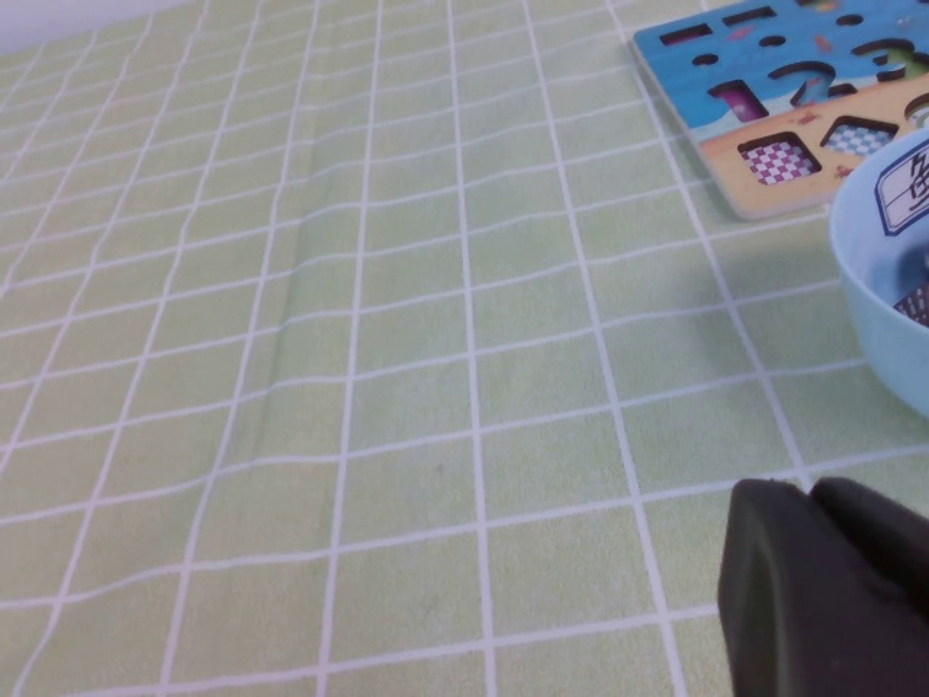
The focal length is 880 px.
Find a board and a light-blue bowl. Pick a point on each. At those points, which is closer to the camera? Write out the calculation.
Board: pixel (786, 90), depth ≈ 44.1 cm
Light-blue bowl: pixel (878, 225), depth ≈ 30.6 cm
Depths: 30.6 < 44.1
Closer to the camera: light-blue bowl
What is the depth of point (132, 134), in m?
0.618
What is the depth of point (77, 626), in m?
0.315
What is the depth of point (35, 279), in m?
0.504
